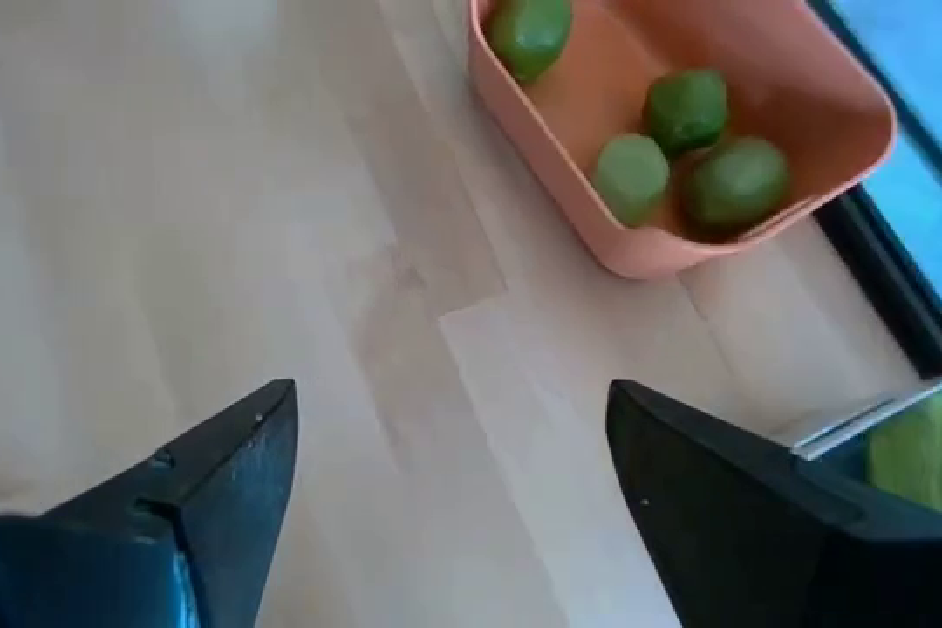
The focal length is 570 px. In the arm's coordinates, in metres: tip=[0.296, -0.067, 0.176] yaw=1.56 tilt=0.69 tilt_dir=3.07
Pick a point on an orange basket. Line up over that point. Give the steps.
Orange basket: at (808, 102)
Going straight down, the gripper lands at: (405, 469)
Error right in the image ≈ 0.208 m
Error up in the image ≈ 0.182 m
Image right, in the arm's axes = (cos(yaw), sin(yaw)) = (cos(1.56), sin(1.56)) = (0.011, 1.000)
Image up, in the arm's axes = (-sin(yaw), cos(yaw)) = (-1.000, 0.011)
Move = error right · image right + error up · image up = 0.208 · (0.011, 1.000) + 0.182 · (-1.000, 0.011) = (-0.180, 0.210) m
Goal = tip + move = (0.296, -0.067) + (-0.180, 0.210) = (0.116, 0.143) m
Length of the move = √((-0.180)² + 0.210²) = 0.277 m
Lined up before the move (within 0.02 m)? 0.277 ≥ 0.02, so no
